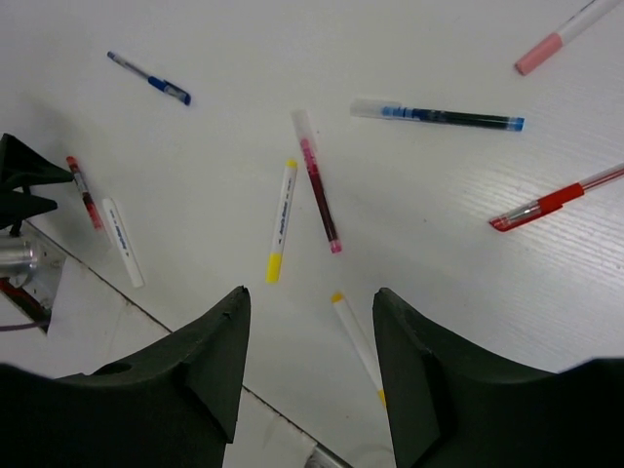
**Question:** Should the jaws be shifted right to match up with the blue pen at (363, 107)? Write 1 for yes and 0 for no.
**Answer:** 1

**Question:** How far is the red pen at (304, 132) from the end of the gripper fingers? Roughly is fine.
**Answer:** 10 in.

**Question:** how far till the fingertips are even with the blue pen at (363, 107)
Roughly is fine.
**Answer:** 9 in.

